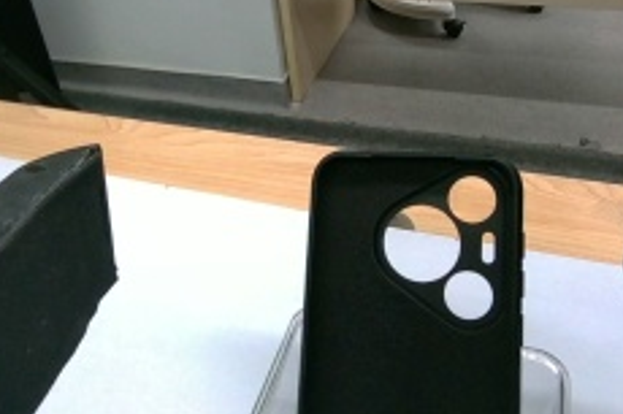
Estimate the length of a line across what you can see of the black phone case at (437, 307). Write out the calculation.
Actual span ≈ 7.6 cm
Opposite edges: (308, 304), (519, 309)
Span in pixels = √((519 − 308)² + (309 − 304)²) = 211 px
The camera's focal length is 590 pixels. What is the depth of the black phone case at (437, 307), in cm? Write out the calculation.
Depth = focal length × actual span ÷ span in pixels = 590 × 7.6 ÷ 211 = 21.3 cm
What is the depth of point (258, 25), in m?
1.545
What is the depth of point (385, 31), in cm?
199.9
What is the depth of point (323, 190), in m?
0.231
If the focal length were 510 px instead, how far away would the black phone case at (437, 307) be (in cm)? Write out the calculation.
Depth = focal length × actual span ÷ span in pixels = 510 × 7.6 ÷ 211 = 18.4 cm
